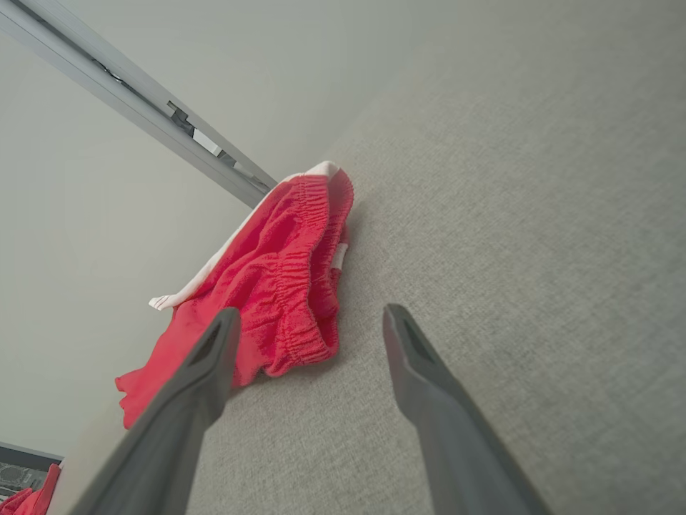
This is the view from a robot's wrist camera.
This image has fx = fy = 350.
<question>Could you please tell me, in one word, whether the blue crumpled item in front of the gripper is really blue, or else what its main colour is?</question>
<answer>Red</answer>
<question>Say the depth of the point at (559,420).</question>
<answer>10.2 centimetres or so.</answer>
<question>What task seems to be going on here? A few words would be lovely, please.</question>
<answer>Picking up a garment</answer>
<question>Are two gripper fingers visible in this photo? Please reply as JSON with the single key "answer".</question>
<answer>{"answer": "yes"}</answer>
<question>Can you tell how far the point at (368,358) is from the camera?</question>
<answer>Close to 15.8 centimetres.</answer>
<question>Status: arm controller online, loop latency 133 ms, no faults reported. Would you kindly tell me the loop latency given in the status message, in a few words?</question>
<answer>133 ms</answer>
